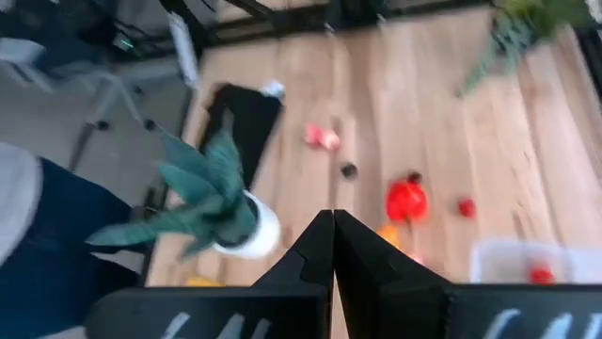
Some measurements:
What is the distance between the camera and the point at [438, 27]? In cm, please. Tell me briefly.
The point at [438, 27] is at a depth of 59.5 centimetres.
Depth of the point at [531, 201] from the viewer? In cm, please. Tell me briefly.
The point at [531, 201] lies at roughly 43.1 centimetres from the camera.
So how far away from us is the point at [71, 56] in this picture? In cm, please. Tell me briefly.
The camera is separated from the point at [71, 56] by 147.9 centimetres.
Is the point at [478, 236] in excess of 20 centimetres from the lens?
Yes.
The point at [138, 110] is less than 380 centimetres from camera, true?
Yes.
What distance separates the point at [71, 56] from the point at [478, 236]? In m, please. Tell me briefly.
Between the point at [71, 56] and the point at [478, 236], the distance is 1.863 metres.
